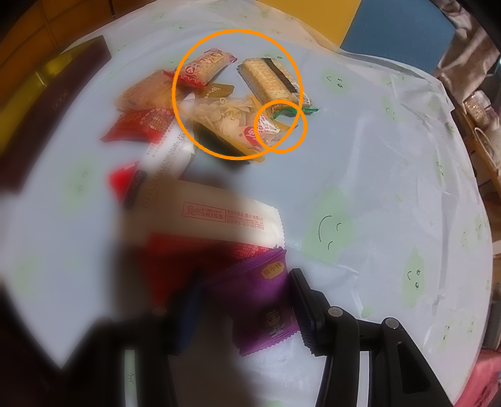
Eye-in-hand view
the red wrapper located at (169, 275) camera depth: 4.4 inches
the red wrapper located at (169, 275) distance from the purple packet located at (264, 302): 2.4 inches
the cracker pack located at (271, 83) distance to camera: 7.5 inches
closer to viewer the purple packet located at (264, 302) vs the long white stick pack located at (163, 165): the purple packet
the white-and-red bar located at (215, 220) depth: 4.5 inches
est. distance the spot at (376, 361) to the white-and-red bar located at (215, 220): 4.2 inches
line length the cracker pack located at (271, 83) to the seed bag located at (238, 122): 4.0 inches
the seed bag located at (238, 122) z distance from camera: 5.1 inches
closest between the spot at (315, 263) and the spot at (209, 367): the spot at (209, 367)
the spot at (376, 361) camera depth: 1.9 inches
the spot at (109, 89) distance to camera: 7.2 inches
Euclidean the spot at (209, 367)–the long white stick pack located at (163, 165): 6.0 inches
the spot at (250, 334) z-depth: 3.6 inches
